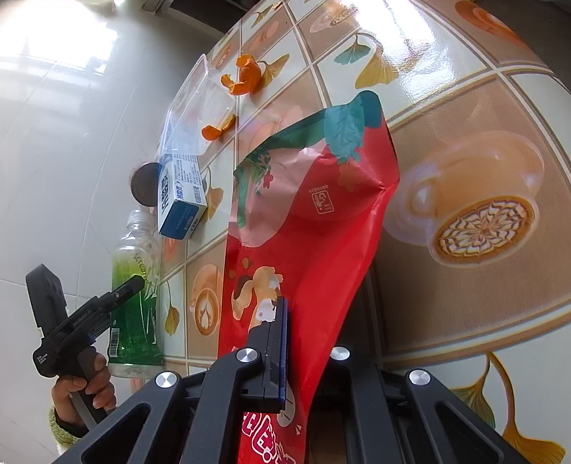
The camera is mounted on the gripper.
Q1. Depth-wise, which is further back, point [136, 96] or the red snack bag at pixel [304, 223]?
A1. point [136, 96]

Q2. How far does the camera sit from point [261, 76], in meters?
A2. 0.231 meters

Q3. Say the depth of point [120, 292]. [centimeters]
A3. 24.4 centimeters

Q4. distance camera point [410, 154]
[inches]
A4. 4.0 inches

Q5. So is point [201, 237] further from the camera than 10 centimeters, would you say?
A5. yes

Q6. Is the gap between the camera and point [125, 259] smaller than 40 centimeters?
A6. yes

